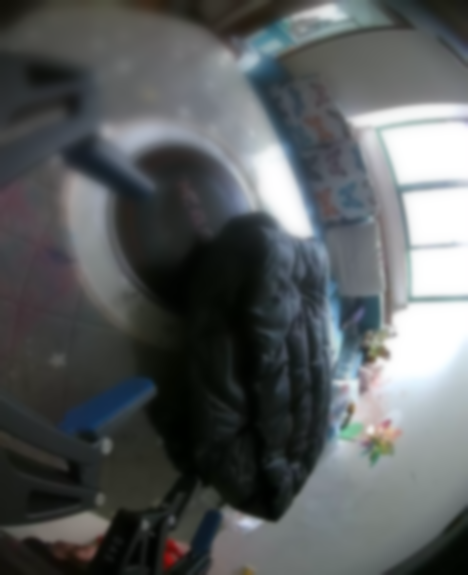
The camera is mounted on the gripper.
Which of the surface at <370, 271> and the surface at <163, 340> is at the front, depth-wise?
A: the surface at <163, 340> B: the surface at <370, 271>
A: the surface at <163, 340>

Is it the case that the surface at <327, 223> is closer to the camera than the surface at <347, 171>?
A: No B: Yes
A: No

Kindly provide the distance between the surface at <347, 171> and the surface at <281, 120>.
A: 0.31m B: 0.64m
B: 0.64m

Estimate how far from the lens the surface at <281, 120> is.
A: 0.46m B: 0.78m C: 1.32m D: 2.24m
C: 1.32m

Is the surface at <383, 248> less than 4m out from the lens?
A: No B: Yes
B: Yes

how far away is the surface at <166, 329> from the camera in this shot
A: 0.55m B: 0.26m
B: 0.26m

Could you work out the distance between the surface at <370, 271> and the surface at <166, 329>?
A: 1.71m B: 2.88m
A: 1.71m

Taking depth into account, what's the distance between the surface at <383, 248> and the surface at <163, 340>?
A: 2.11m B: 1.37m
A: 2.11m

